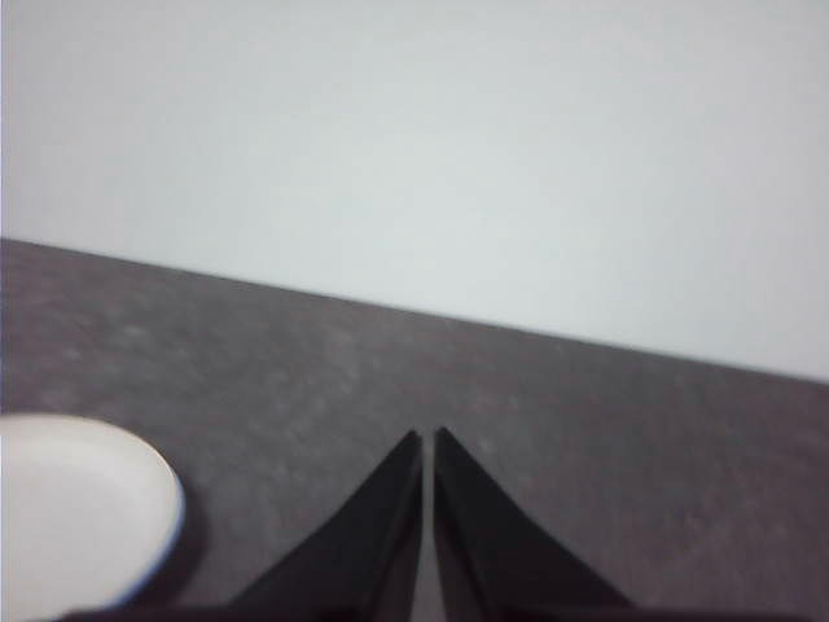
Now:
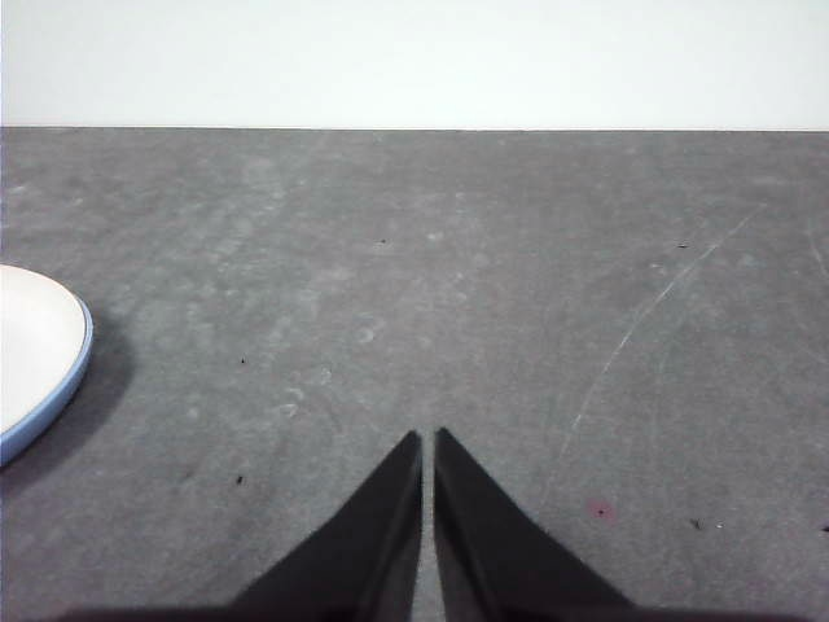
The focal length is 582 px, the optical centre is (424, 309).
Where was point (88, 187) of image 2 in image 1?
[193, 339]
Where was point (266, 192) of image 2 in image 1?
[343, 370]
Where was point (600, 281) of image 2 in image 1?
[640, 529]
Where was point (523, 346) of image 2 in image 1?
hidden
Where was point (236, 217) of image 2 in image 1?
[314, 393]
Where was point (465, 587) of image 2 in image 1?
on the gripper
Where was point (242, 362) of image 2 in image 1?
hidden
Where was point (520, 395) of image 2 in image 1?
out of view
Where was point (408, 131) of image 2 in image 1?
[476, 323]
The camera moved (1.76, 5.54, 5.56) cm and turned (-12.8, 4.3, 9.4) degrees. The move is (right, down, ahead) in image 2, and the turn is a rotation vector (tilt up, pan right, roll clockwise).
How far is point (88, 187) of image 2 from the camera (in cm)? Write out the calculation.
Match in image 1: (193, 339)
Lens distortion: small
Without the rotation = (193, 339) rotated by (12.8, -4.3, -9.4) degrees = (137, 250)
Parallax in y = 250 − 187 = 63 px
Pixels from centre = 250 − 309 = -59 px
Depth = (focal length × move down − pixels from centre × move ahead) / parallax = (582 × 5.54 − (-59) × 5.56) / 63 = (3224.28 − (-328.04)) / 63 = 3552.32 / 63 = 56.4 cm
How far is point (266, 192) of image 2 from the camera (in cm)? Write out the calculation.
Match in image 1: (343, 370)
Lens distortion: small
Without the rotation = (343, 370) rotated by (12.8, -4.3, -9.4) degrees = (299, 256)
Parallax in y = 256 − 192 = 64 px
Pixels from centre = 256 − 309 = -53 px
Depth = (focal length × move down − pixels from centre × move ahead) / parallax = (582 × 5.54 − (-53) × 5.56) / 64 = (3224.28 − (-294.68)) / 64 = 3518.96 / 64 = 55.0 cm
